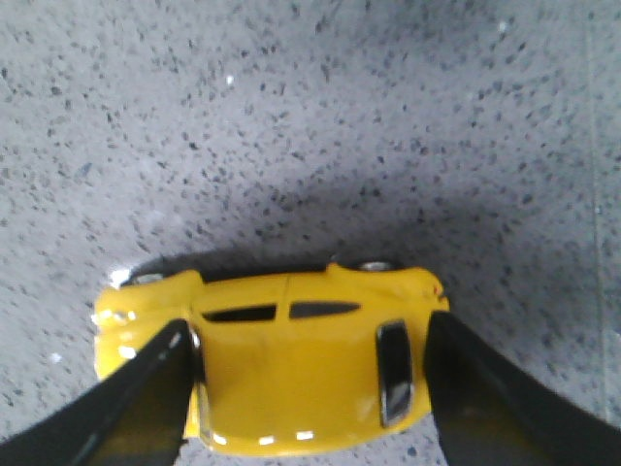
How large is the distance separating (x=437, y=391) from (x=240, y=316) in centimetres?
4.9

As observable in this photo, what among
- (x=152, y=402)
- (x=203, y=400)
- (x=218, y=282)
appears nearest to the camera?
(x=152, y=402)

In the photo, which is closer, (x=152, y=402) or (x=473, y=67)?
(x=152, y=402)

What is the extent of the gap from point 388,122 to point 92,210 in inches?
3.79

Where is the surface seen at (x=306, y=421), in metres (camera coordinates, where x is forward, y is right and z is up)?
(0.111, 0.000, -0.046)

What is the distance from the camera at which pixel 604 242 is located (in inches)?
5.79

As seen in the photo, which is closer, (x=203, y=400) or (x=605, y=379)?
(x=203, y=400)

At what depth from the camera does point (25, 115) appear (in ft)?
0.488

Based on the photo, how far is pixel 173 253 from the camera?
0.499 ft

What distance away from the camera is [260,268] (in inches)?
5.97

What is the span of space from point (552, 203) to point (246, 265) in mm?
96

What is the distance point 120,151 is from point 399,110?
87mm

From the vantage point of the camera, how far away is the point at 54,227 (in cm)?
15.3

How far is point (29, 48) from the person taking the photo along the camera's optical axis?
0.481ft

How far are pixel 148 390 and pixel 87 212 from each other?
0.085m

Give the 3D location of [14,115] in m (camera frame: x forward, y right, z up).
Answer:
(0.149, -0.091, 0.033)

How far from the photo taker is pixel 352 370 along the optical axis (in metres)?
0.114

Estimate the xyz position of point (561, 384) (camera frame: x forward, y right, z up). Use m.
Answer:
(0.152, 0.080, -0.052)

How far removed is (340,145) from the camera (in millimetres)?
147

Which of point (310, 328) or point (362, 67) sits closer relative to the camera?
point (310, 328)

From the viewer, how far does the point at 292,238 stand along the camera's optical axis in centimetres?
15.0

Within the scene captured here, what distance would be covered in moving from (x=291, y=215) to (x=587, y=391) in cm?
10.9

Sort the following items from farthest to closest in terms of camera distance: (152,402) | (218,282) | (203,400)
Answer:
(218,282) > (203,400) > (152,402)
